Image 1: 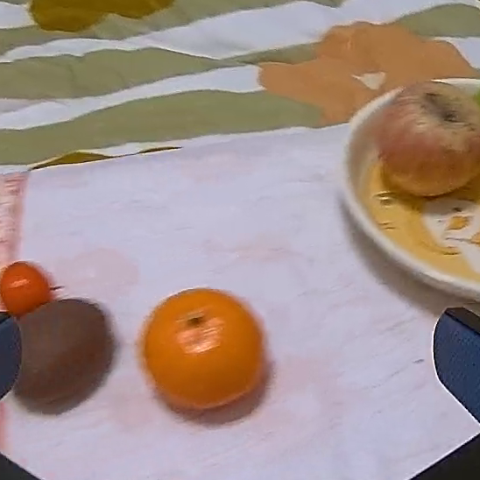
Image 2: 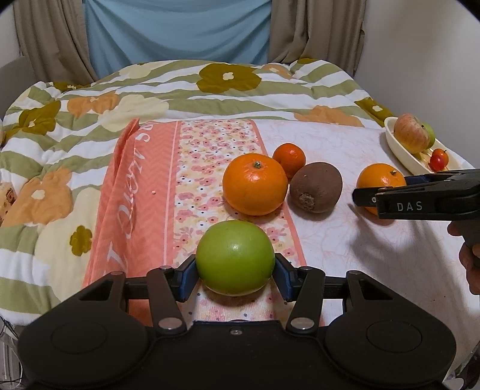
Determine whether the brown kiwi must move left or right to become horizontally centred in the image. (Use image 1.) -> right
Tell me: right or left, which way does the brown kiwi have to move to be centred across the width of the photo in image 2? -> left
